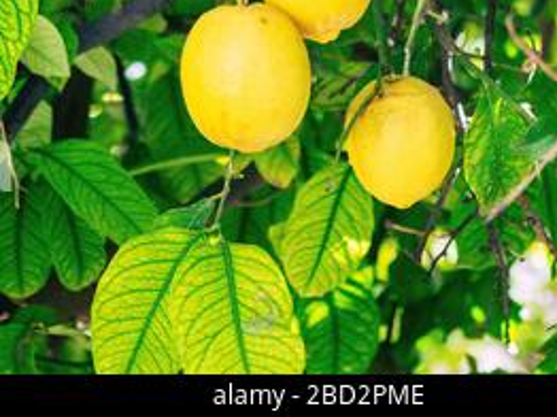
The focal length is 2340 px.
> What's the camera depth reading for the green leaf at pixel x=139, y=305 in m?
Somewhere near 1.31 m.
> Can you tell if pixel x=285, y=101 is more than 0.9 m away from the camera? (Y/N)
Y
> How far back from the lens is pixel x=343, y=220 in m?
Pixel x=343, y=220 sits about 1.47 m away.
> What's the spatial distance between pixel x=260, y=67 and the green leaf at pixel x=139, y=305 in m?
Somewhere around 0.18 m.
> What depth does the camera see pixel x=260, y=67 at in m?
Its depth is about 1.22 m.
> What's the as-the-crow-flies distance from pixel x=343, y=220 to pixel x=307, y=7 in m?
Approximately 0.27 m.
